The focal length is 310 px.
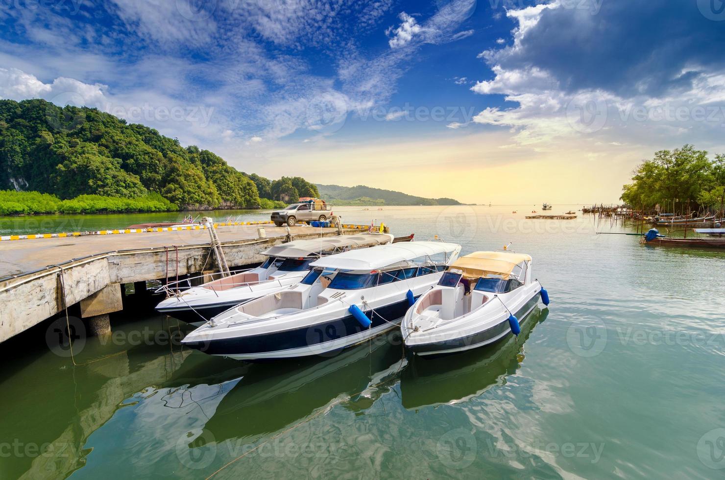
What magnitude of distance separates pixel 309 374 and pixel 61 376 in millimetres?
6401

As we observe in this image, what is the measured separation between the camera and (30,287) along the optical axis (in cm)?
697

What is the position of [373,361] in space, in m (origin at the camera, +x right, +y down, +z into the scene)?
(0.31, 3.52, 9.05)

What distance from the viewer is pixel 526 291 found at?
36.0ft

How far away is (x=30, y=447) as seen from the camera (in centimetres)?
572

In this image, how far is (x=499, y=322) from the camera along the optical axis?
8.80 meters

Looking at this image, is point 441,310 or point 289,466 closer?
point 289,466

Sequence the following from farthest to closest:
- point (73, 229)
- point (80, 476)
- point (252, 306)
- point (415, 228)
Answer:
1. point (415, 228)
2. point (73, 229)
3. point (252, 306)
4. point (80, 476)

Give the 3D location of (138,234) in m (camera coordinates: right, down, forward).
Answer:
(-13.90, -0.32, 19.41)

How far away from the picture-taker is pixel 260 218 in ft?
194

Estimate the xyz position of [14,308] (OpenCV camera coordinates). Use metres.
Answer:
(-7.18, 1.42, 6.45)

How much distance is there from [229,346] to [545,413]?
725cm

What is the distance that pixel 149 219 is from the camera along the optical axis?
56000 mm

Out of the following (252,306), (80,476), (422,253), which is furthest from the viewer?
(422,253)

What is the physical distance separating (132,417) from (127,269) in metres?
6.39

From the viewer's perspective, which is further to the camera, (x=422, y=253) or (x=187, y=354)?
(x=422, y=253)

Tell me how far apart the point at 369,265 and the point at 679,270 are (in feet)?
74.5

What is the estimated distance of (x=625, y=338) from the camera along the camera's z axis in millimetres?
10297

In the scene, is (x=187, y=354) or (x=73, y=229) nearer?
(x=187, y=354)

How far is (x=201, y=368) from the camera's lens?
343 inches

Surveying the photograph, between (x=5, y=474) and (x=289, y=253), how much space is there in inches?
343

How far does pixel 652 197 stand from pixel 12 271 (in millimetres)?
82326

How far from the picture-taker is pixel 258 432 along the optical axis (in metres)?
6.25
